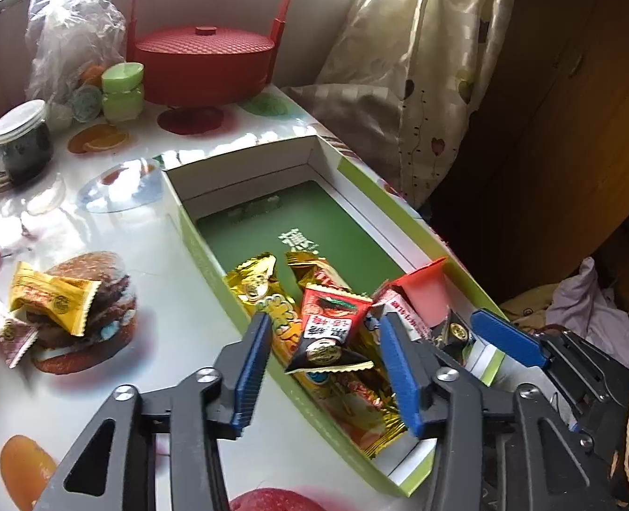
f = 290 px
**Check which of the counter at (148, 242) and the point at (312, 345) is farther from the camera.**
I'd go with the counter at (148, 242).

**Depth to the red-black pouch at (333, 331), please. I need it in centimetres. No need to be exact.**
Roughly 13 cm from the viewpoint.

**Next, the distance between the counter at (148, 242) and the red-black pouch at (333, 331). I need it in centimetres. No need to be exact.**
They're about 14 cm apart.

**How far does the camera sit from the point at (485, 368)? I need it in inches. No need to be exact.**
Estimated at 7 in.

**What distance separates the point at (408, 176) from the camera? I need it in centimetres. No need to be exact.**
Roughly 57 cm.

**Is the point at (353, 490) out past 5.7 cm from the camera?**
Yes.

